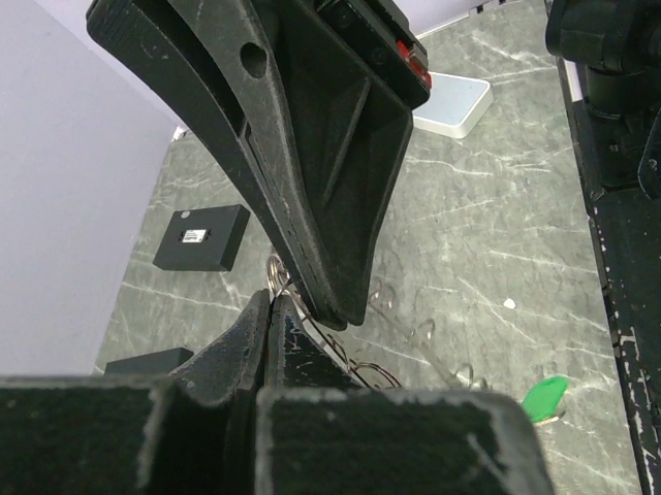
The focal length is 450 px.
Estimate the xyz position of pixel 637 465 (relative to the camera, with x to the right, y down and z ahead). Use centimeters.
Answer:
(21.7, 15.5, 33.2)

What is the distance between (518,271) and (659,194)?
0.417ft

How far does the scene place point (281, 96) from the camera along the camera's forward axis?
12.4cm

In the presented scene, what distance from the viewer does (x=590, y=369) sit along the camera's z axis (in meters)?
0.370

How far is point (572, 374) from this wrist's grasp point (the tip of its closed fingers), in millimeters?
322

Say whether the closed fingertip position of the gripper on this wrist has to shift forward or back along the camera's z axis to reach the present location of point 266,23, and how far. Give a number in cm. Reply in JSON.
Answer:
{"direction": "back", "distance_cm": 2.7}

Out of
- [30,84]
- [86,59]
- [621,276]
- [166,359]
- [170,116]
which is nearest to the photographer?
[621,276]

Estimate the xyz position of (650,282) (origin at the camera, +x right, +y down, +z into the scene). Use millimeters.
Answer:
(256, 28, 378)

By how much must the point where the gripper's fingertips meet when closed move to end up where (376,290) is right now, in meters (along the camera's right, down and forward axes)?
(0.068, 0.029, 0.353)

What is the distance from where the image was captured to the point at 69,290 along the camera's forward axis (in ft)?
2.251

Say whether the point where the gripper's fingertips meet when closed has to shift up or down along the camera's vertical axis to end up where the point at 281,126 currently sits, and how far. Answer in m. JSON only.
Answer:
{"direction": "up", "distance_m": 0.053}

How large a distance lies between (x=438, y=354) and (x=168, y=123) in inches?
30.15

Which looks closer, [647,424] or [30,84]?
[647,424]

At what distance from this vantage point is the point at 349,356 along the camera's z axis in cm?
48.0

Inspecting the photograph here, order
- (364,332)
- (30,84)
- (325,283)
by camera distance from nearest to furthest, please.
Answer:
(325,283)
(364,332)
(30,84)

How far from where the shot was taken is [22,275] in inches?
24.55

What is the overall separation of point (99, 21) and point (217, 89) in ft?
0.131

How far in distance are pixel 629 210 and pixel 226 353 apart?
430mm

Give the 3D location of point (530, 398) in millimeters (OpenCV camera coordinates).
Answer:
(164, 125, 380)

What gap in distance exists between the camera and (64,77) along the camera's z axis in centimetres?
72.9

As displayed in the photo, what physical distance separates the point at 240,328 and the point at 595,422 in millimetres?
351

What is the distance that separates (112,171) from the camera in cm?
78.9

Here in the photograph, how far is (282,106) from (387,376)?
369 mm

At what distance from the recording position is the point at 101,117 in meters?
0.785

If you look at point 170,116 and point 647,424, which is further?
point 170,116

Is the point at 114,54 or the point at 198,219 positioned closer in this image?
the point at 114,54

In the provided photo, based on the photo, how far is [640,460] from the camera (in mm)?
330
